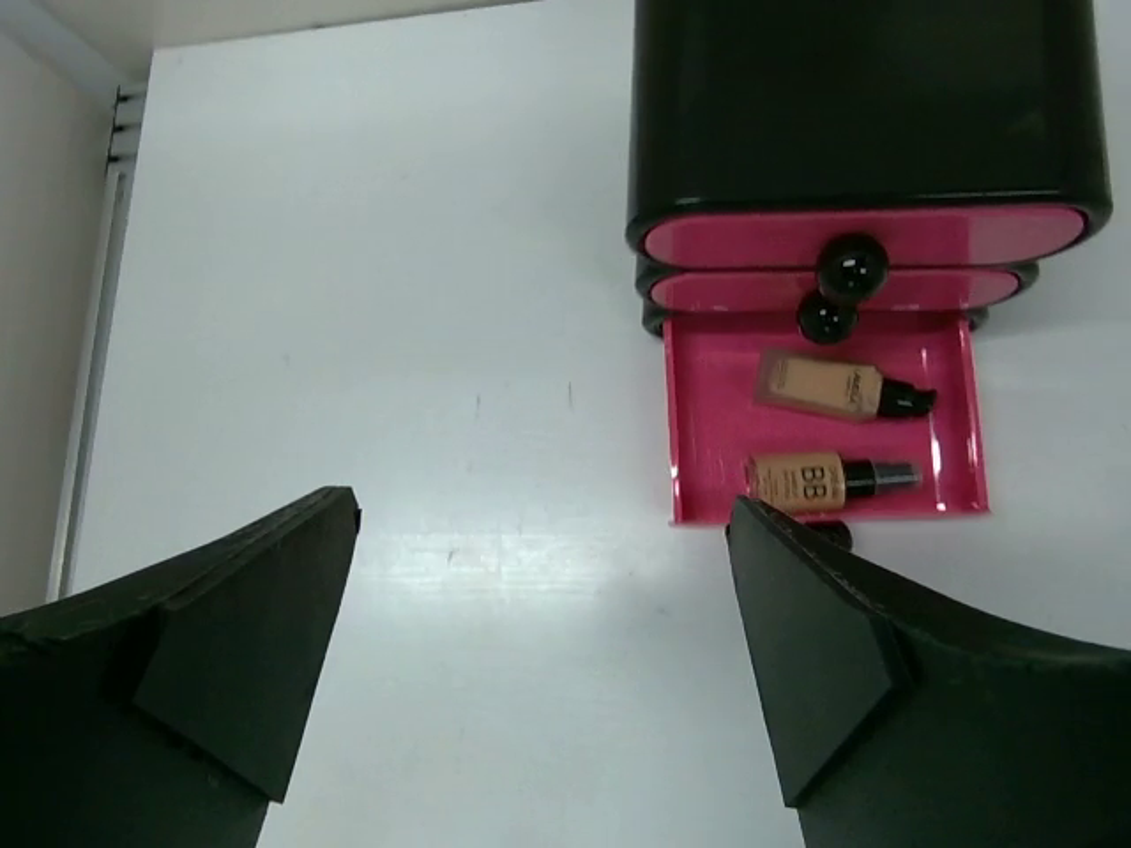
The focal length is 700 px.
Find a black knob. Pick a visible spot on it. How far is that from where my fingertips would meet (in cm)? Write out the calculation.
Where the fingertips would meet: pixel (537, 508), depth ~ 14.9 cm
Black knob: pixel (854, 265), depth ~ 29.3 cm
Forward = object depth - fingertip depth = 29.3 - 14.9 = 14.4 cm
Right of the fingertips ~ 12.9 cm
Down from the fingertips ~ -8.7 cm
Straight-line distance = sqrt(forward**2 + right**2 + down**2) = sqrt(14.4**2 + 12.9**2 + (-8.7)**2) = 21.2 cm
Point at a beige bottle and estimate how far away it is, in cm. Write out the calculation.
Pixel: (842, 389)
Edges: (758, 376), (934, 403)
Size in pixels = sqrt((934 - 758)**2 + (403 - 376)**2) = 178 px
True size ~ 10.1 cm
Depth = focal length * true size / size in pixels = 700 * 10.1 / 178 = 39.7 cm
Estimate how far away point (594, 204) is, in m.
0.49
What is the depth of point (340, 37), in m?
0.56
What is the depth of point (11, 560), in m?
0.52
